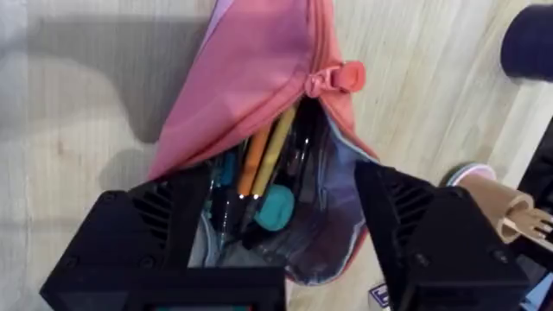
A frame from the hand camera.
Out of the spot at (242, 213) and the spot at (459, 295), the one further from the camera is the spot at (242, 213).
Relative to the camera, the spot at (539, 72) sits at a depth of thirty-one centimetres.
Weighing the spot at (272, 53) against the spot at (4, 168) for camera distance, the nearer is the spot at (272, 53).
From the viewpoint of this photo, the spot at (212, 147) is twenty centimetres away.
